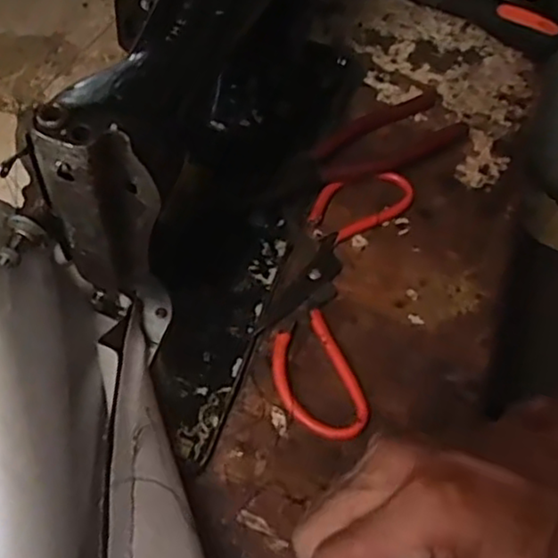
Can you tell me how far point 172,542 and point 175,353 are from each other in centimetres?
12.6

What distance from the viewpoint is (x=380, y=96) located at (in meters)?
0.56

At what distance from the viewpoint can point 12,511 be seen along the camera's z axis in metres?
0.31

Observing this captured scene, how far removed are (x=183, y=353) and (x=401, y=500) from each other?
0.20 meters

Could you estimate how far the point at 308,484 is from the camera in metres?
0.41

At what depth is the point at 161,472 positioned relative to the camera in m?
0.37

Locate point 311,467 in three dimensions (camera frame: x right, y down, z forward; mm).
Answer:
(18, 110, 419)

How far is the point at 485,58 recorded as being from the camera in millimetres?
592

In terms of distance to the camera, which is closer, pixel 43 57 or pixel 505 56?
pixel 43 57

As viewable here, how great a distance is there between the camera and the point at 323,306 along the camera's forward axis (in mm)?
467

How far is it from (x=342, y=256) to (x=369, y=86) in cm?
16.9

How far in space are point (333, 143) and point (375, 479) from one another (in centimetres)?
29.8

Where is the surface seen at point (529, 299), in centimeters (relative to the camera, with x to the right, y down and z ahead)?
(51.3, 3.7, 144.8)

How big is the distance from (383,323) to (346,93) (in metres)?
0.21

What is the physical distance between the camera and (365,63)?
0.58 m

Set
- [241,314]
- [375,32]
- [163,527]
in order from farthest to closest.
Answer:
[375,32], [241,314], [163,527]

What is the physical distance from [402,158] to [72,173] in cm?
30.3

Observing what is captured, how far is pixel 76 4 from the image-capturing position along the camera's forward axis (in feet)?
1.88

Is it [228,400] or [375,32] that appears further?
[375,32]

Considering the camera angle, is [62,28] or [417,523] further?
[62,28]

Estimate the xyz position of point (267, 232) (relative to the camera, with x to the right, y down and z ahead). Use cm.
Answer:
(-0.9, -3.6, 49.5)

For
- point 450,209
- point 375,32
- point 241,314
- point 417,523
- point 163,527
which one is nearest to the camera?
point 417,523

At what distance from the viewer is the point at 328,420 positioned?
430mm
